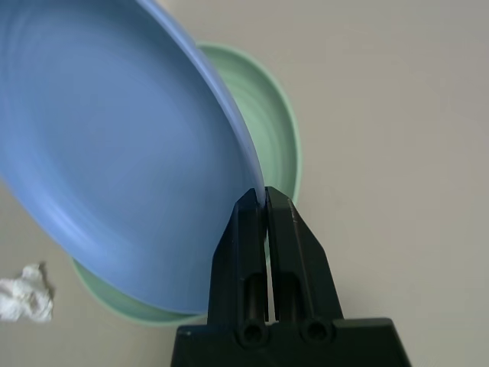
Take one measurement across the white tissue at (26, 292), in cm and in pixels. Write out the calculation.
Physical size ~ 4.1 cm
Endpoints: (26, 266), (26, 316)
Apparent size = 316 - 266 = 50 px
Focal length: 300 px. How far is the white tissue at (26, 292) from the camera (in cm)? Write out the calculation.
Distance from the camera = focal length * physical size / apparent size = 300 * 4.1 / 50 = 24.6 cm
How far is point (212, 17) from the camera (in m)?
0.262
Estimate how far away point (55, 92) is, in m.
0.147
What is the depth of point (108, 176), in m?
0.170
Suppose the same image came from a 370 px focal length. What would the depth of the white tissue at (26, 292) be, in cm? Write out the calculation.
Distance from the camera = focal length * physical size / apparent size = 370 * 4.1 / 50 = 30.3 cm
